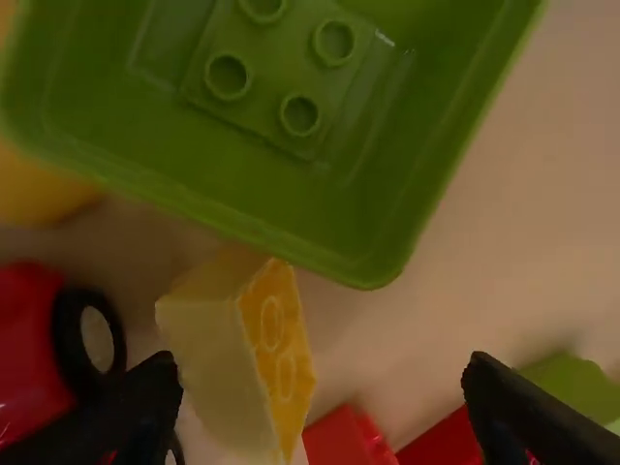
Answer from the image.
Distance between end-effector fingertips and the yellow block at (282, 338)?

1.6 centimetres

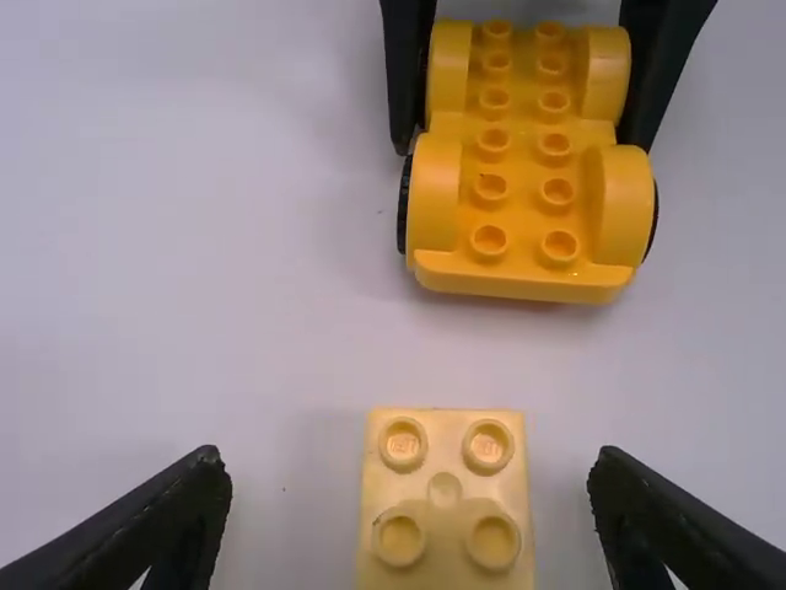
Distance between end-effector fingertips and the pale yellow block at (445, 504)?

1.0 centimetres

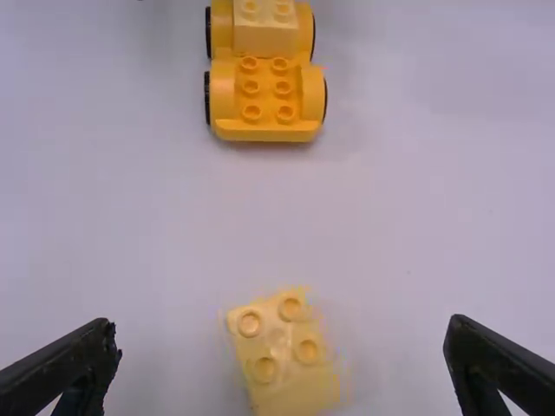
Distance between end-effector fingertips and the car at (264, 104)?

11.4 centimetres

